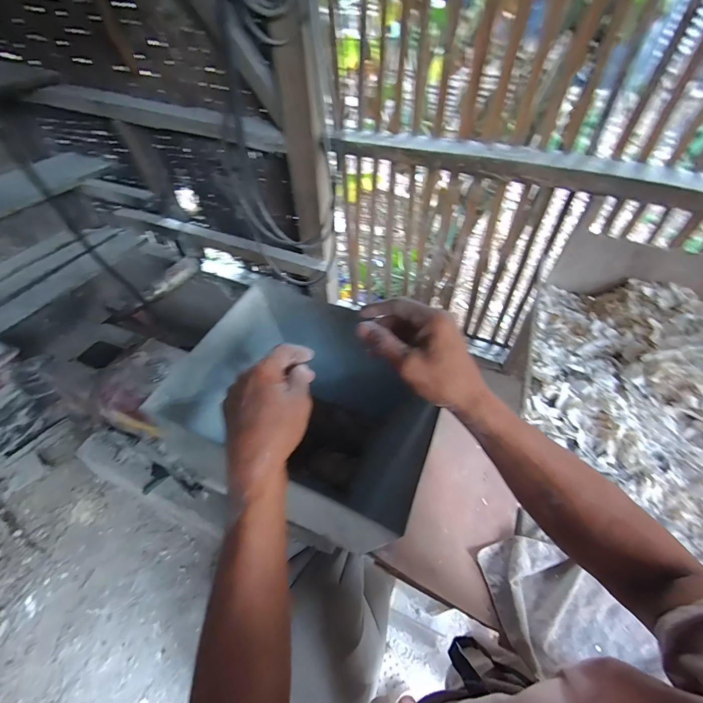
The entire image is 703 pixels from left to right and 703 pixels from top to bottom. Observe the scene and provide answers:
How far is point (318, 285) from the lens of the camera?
1.236 m

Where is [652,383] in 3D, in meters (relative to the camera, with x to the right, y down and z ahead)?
(0.534, 0.057, 0.623)

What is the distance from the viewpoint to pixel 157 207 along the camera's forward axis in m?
1.262

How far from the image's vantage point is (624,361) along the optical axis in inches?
26.77

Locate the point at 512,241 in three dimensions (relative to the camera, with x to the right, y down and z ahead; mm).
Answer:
(439, -300, 954)

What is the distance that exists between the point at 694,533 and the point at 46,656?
5.448ft

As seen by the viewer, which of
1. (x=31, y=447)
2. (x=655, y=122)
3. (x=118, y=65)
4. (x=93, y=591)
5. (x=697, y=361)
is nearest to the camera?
(x=697, y=361)

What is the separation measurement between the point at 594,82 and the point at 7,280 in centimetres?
201.8

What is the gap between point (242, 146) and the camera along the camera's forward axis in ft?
3.020

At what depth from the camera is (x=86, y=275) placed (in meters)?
1.403

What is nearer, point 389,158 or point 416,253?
point 389,158

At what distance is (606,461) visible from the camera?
56.6 centimetres

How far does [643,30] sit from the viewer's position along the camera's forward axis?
0.589 meters

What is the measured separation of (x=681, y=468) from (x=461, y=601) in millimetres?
394

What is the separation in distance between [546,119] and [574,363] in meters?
0.557

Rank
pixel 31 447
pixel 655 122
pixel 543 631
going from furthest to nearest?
pixel 31 447
pixel 655 122
pixel 543 631

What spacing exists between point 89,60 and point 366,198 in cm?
91.8

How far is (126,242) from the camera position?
1606mm

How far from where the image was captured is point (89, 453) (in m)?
1.308

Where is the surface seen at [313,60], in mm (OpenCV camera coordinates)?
(-79, -597, 720)

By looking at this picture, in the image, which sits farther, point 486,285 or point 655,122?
point 486,285

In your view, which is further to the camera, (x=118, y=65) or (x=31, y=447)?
(x=31, y=447)

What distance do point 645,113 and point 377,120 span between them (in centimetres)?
55.8
